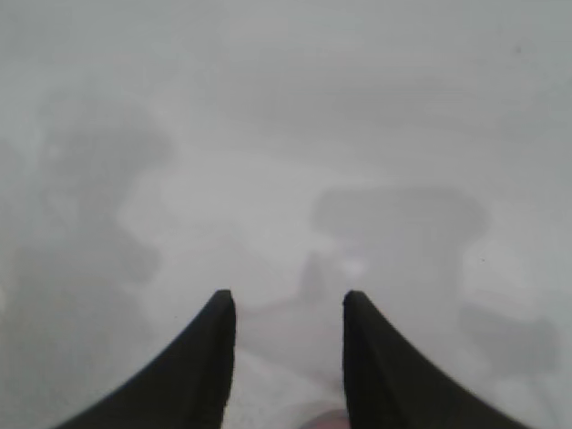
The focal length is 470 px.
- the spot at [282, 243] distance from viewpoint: 254 millimetres.
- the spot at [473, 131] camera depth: 236 millimetres.
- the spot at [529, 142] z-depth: 229 millimetres.
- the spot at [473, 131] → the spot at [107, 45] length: 227 millimetres.
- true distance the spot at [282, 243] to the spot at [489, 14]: 161 millimetres.
